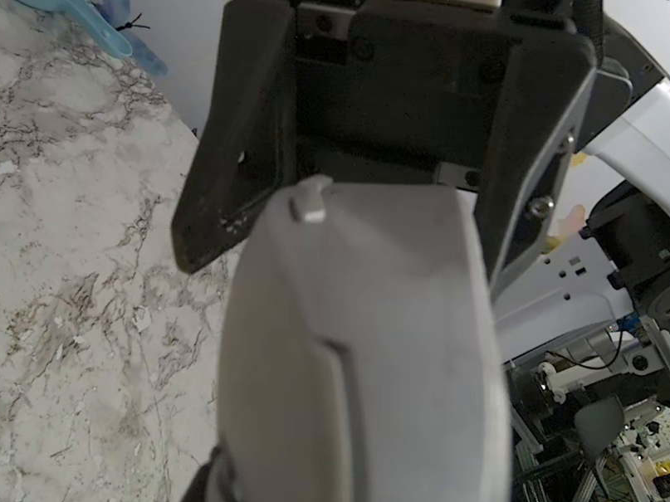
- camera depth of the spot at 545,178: 137 mm.
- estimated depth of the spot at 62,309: 418 mm.
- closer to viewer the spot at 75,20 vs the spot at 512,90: The spot at 512,90.
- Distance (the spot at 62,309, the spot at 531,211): 379 mm.
